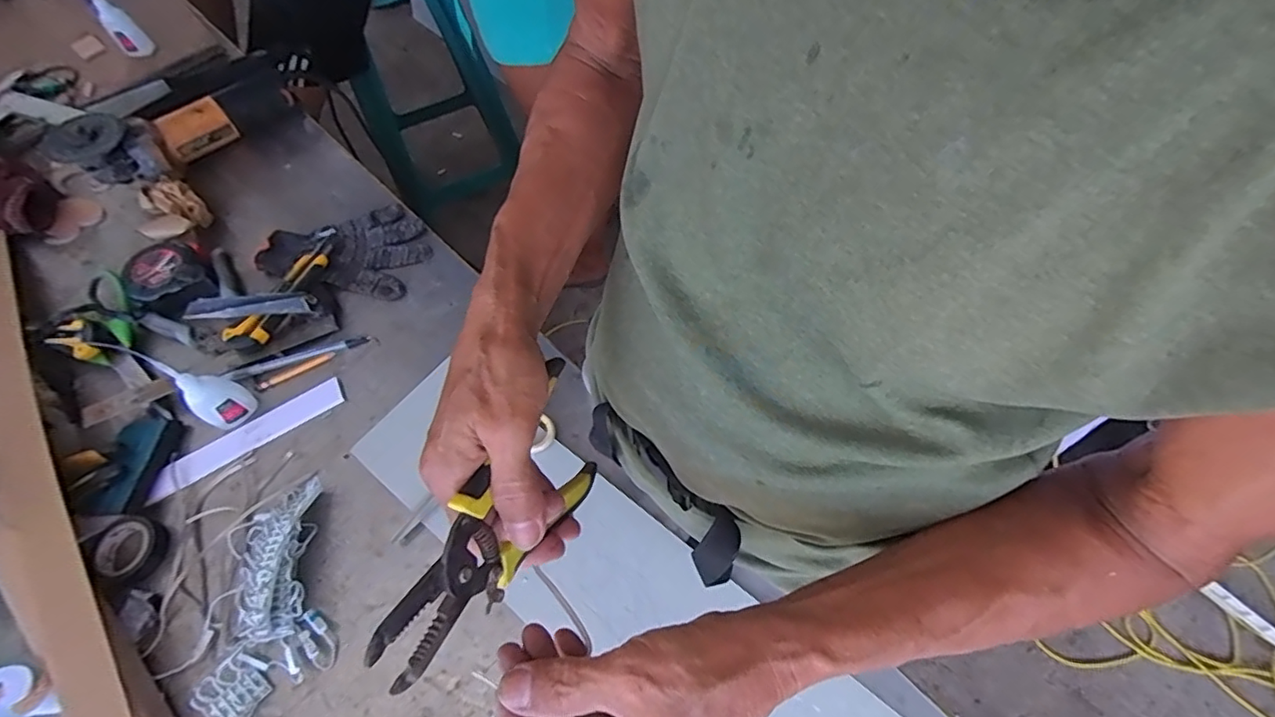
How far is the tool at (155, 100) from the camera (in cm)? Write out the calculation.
Opposite edges: (48, 159), (313, 61)
Real size across the view ≈ 37.2 cm
Size in pixels = √((313 - 48)² + (159 - 61)²) = 283 px
Focal length ≈ 570 px
Depth = focal length × real size / size in pixels = 570 × 37.2 / 283 = 74.9 cm
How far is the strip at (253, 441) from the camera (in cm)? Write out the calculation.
Opposite edges: (151, 490), (341, 387)
Real size across the view ≈ 22.2 cm
Size in pixels = √((341 - 151)² + (490 - 387)²) = 216 px
Depth = focal length × real size / size in pixels = 570 × 22.2 / 216 = 58.6 cm
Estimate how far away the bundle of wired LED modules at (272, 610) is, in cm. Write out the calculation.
Opposite edges: (316, 474), (234, 716)
Real size across the view ≈ 22.4 cm
Size in pixels = √((316 - 234)² + (716 - 474)²) = 256 px
Depth = focal length × real size / size in pixels = 570 × 22.4 / 256 = 49.9 cm
